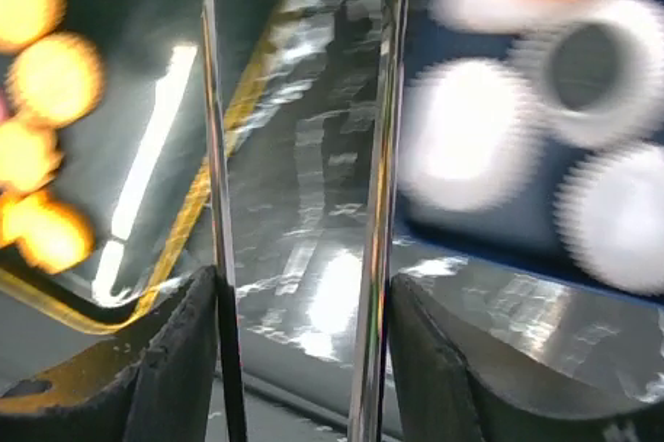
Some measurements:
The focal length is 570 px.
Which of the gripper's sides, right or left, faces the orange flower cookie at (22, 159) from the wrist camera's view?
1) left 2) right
1)
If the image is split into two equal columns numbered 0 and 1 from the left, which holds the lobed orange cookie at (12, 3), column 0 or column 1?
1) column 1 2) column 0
2)
